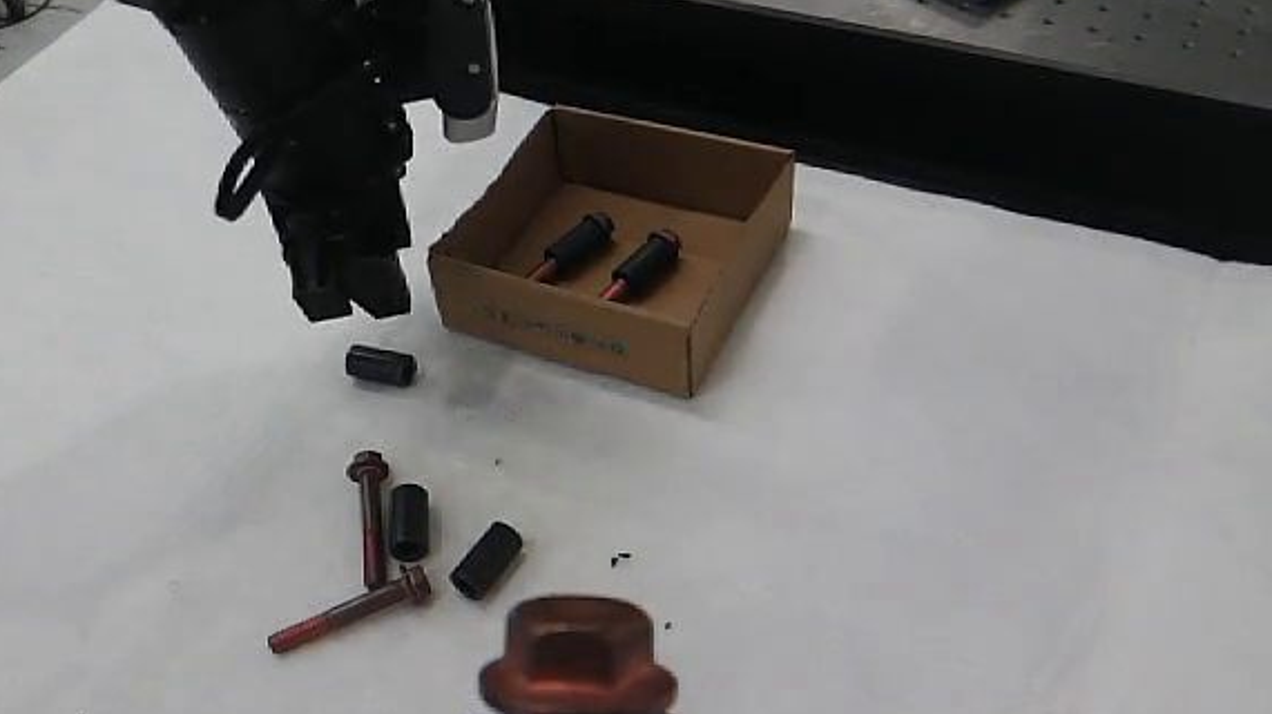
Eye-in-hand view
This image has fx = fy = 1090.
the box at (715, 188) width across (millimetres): 160
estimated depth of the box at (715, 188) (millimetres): 616
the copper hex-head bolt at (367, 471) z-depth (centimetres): 52.3
